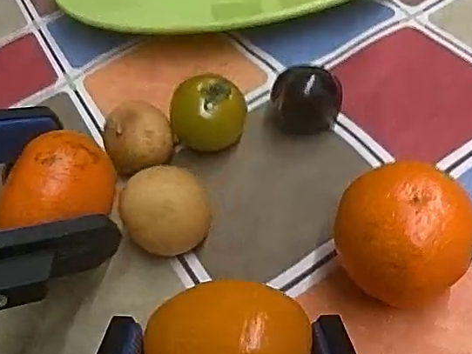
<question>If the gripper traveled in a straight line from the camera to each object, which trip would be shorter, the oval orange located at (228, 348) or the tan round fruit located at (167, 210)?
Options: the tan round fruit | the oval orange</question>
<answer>the oval orange</answer>
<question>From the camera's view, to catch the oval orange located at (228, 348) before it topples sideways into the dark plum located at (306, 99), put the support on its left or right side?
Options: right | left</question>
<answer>right</answer>
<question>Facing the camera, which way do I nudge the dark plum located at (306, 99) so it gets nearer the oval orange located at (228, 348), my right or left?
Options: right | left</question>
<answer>right</answer>
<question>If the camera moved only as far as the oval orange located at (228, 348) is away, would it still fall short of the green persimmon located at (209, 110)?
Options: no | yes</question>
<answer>yes</answer>
